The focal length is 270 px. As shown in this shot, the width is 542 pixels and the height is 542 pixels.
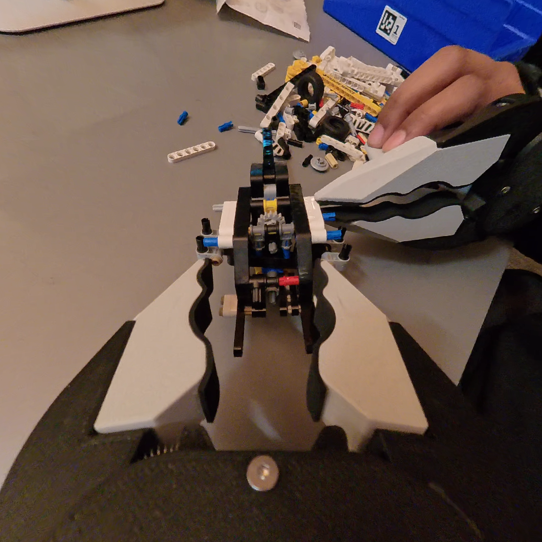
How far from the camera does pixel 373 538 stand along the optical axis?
0.130ft

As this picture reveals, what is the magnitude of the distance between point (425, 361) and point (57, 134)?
1.007 feet

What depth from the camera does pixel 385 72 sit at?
1.230ft

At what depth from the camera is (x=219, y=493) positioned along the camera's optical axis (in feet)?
0.146

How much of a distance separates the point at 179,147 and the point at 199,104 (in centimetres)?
7.3

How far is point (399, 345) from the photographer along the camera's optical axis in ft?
0.269

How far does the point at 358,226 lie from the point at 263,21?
15.61 inches

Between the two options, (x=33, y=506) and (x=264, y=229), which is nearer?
(x=33, y=506)

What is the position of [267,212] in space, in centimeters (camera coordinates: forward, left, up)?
(15.0, 0.2, 3.1)

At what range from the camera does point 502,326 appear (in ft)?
0.855

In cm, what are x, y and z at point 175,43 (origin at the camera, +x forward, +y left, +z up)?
(34.4, 11.5, 27.1)

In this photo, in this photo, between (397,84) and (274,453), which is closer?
(274,453)

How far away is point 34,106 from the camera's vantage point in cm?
24.4

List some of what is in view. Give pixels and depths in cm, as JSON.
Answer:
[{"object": "grey table", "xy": [50, 211], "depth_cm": 19.5}, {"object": "half-built black-and-white brick model", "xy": [271, 246], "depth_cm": 14.9}]

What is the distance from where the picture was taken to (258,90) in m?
0.329

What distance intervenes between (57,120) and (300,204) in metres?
0.238

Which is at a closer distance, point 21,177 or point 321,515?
point 321,515

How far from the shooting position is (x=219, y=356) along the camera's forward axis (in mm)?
167
